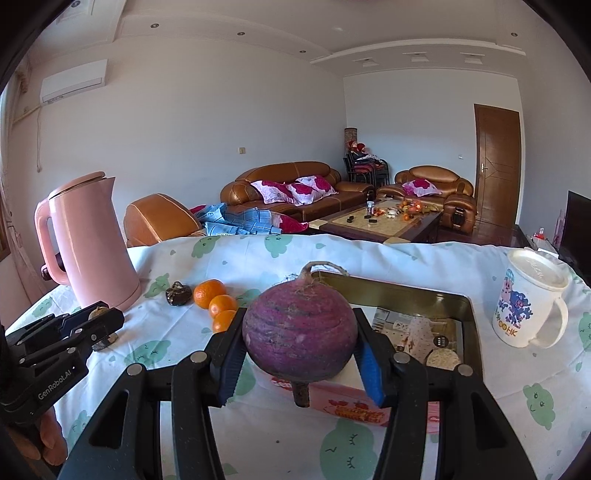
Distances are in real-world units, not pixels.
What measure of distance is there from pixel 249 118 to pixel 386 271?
3.052 metres

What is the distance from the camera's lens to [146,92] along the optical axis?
155.0 cm

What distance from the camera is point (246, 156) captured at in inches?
107.78

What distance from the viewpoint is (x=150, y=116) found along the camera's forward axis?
67.09 inches

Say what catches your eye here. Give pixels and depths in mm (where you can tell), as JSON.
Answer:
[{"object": "large purple round root", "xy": [300, 334], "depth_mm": 82}, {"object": "open pink tin box", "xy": [466, 314], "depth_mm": 198}, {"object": "white printed mug", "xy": [526, 301]}]

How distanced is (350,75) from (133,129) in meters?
4.138

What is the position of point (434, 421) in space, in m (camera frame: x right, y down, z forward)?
(0.096, 0.118, 0.105)

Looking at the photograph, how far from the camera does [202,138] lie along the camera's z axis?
2.240 meters

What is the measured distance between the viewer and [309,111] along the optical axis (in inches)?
130.42

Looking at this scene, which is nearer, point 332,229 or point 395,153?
point 332,229

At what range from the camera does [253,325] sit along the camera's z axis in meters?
0.090

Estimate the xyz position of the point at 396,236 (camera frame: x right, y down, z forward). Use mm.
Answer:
(628, -113, 1358)

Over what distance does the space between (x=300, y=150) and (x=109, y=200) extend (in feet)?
11.468

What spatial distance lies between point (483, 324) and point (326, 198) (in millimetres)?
2735

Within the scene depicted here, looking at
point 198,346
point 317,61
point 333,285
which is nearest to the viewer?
point 198,346

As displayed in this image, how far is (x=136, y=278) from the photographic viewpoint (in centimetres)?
33.9

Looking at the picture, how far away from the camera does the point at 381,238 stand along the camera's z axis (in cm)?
134.4

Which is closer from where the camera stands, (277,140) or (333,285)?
(333,285)
